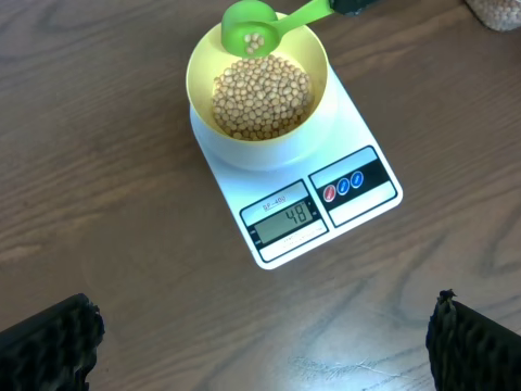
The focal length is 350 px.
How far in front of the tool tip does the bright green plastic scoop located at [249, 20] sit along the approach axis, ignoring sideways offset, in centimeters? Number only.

20.3

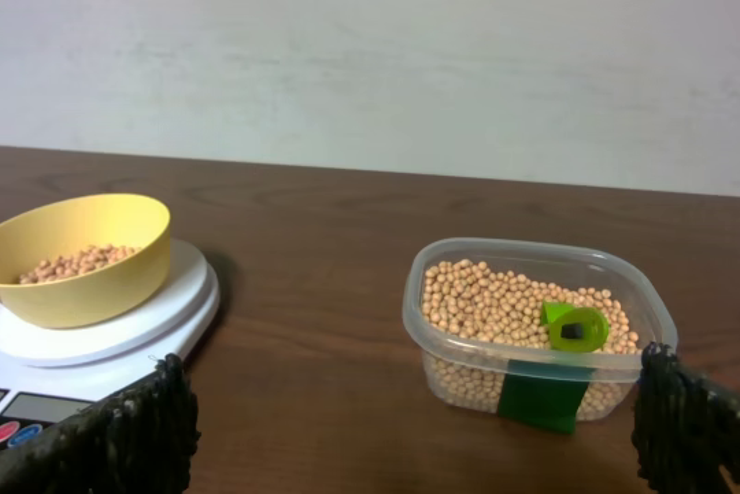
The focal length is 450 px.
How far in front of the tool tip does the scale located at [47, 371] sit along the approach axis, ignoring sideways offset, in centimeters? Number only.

14.4

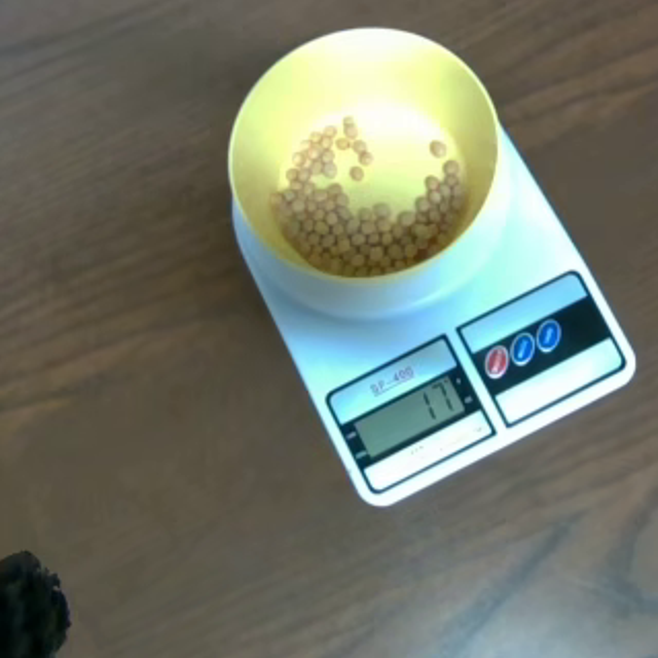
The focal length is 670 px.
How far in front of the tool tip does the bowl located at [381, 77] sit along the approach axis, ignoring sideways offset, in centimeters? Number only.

26.9

